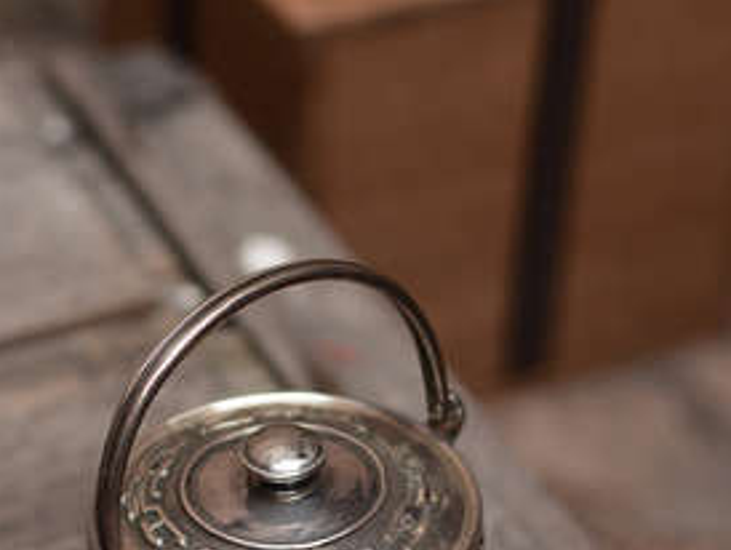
So how far away from us is the teapot lid near [281, 492] in this picture?
1. 12.6 centimeters 2. 79.4 centimeters 3. 43.0 centimeters 4. 23.3 centimeters

2

